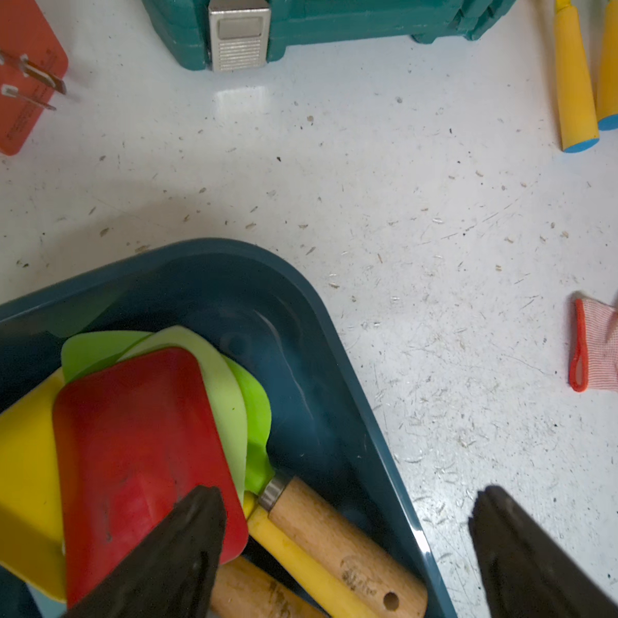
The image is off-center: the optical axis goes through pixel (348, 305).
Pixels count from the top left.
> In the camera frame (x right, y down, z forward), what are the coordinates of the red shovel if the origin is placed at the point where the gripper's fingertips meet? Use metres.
(-0.085, 0.007, 0.048)
